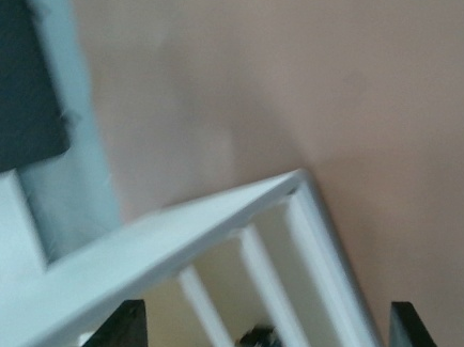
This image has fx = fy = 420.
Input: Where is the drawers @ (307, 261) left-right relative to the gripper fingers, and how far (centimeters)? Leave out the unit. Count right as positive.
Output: +2.4
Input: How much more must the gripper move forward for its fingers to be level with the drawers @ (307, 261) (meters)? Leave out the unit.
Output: 0.264
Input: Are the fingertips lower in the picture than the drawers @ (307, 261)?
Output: yes
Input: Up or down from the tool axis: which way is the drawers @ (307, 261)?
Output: down
